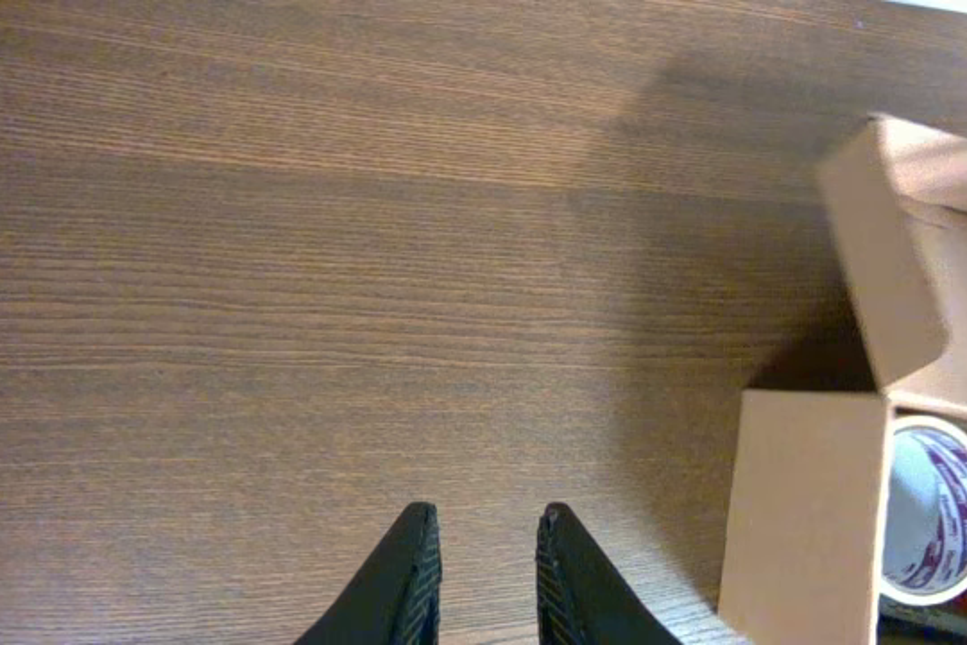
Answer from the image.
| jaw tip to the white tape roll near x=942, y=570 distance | 323 millimetres |
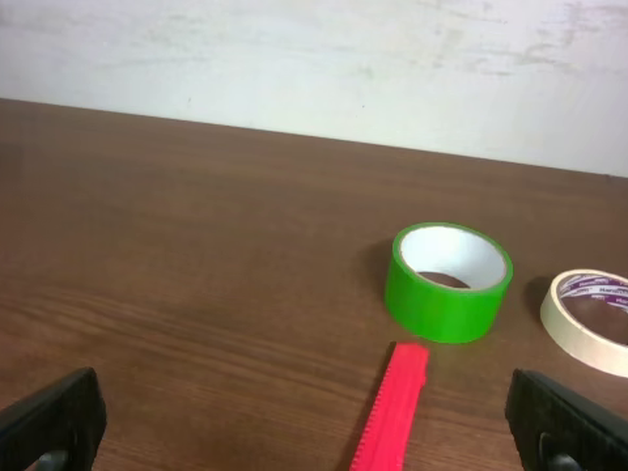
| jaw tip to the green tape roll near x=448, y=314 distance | 231 millimetres |
